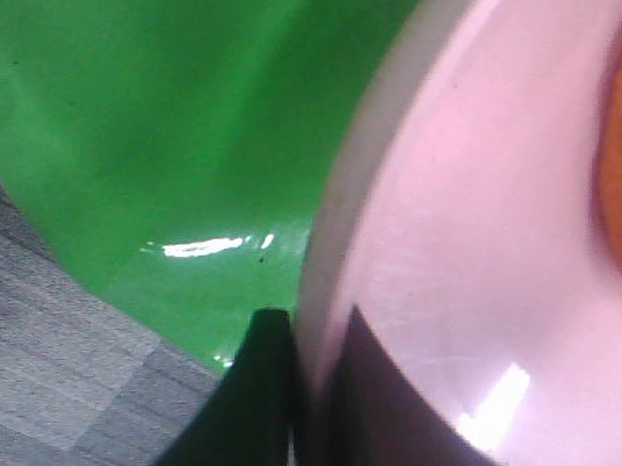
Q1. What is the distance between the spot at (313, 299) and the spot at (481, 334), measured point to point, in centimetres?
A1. ~5.6 centimetres

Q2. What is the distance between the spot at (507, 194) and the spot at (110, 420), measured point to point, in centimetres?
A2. ~84.2 centimetres

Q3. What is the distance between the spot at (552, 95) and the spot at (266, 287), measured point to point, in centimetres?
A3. ~13.0 centimetres

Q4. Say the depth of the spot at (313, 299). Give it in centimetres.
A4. ~9.9 centimetres

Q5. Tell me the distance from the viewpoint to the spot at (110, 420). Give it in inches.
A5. ~34.7 inches

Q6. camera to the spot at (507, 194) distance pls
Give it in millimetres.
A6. ~131 millimetres

